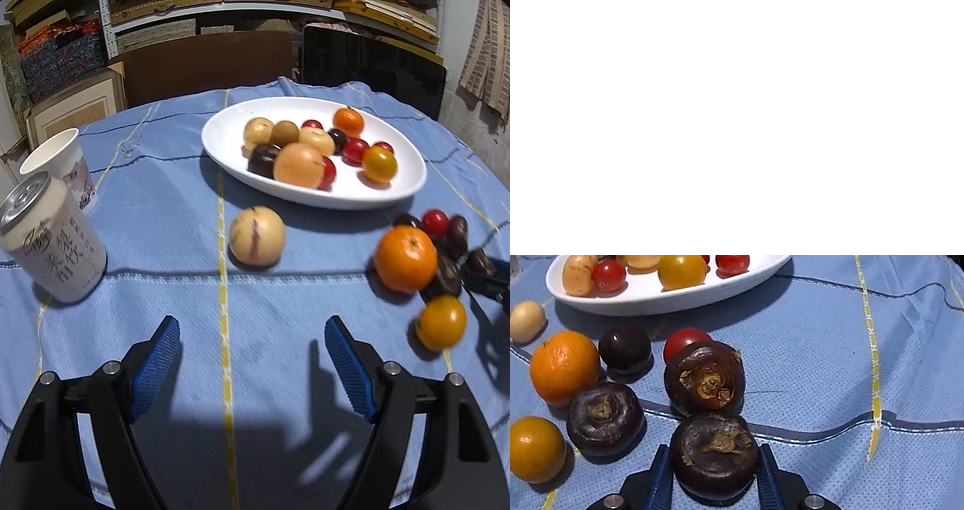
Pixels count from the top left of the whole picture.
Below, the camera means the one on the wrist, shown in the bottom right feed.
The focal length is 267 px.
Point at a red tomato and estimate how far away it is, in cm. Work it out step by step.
Position in the image: (681, 341)
Endpoints: (663, 351), (702, 330)
Size in pixels = √((702 - 663)² + (351 - 330)²) = 44 px
Actual size ≈ 2.5 cm
Distance = focal length · actual size / size in pixels = 267 · 2.5 / 44 = 15.2 cm
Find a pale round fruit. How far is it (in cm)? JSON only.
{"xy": [526, 320], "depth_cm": 18.3}
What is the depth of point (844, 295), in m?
0.211
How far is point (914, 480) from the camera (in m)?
0.106
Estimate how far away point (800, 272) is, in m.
0.236
